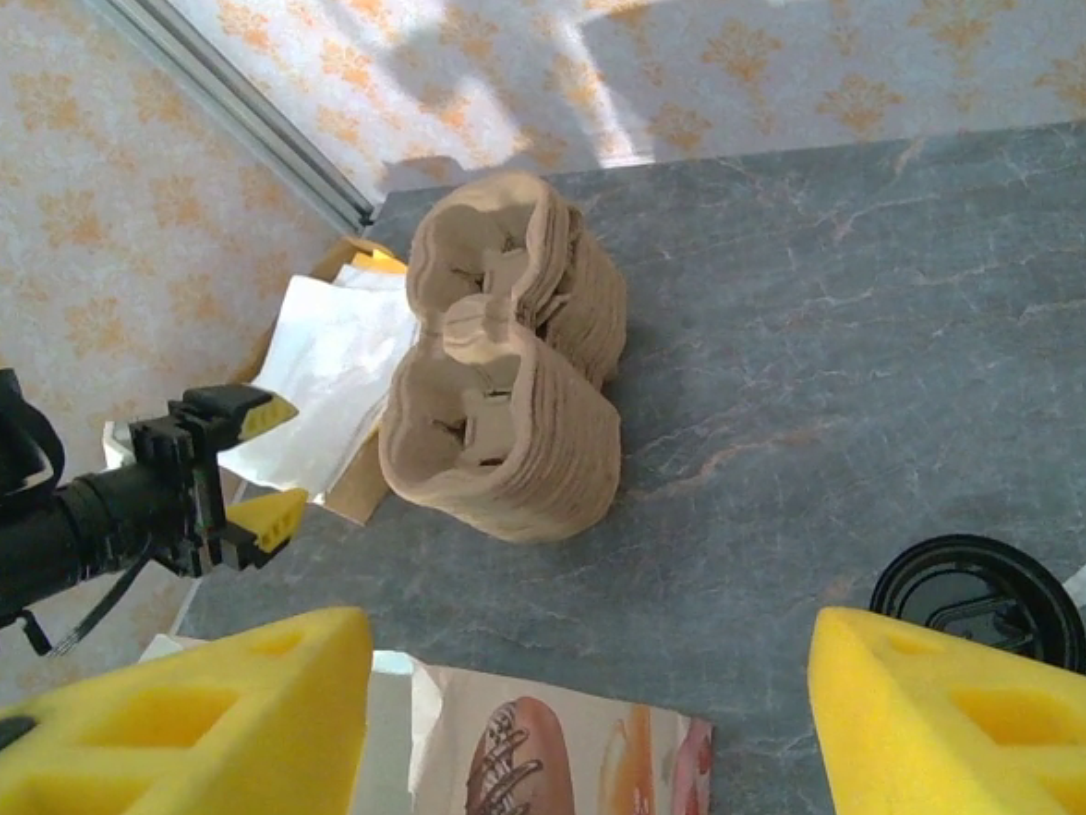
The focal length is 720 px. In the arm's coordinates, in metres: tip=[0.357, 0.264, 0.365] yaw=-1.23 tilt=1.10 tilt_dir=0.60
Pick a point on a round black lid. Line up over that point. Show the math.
Round black lid: at (970, 599)
Going straight down, the gripper lands at: (905, 792)
Error right in the picture ~ 0.051 m
Error up in the picture ~ 0.079 m
Picture right, in the arm's axes = (cos(yaw), sin(yaw)) = (cos(-1.23), sin(-1.23)) = (0.334, -0.942)
Picture up, in the arm's axes = (-sin(yaw), cos(yaw)) = (0.942, 0.334)
Move = error right * picture right + error up * picture up = 0.051 * (0.334, -0.942) + 0.079 * (0.942, 0.334) = (0.091, -0.022) m
Goal = tip + move = (0.357, 0.264) + (0.091, -0.022) = (0.448, 0.242) m
Distance to move = sqrt(0.091**2 + (-0.022)**2) = 0.094 m
Lined up before the move (within 0.02 m)? 0.094 >= 0.02, so no
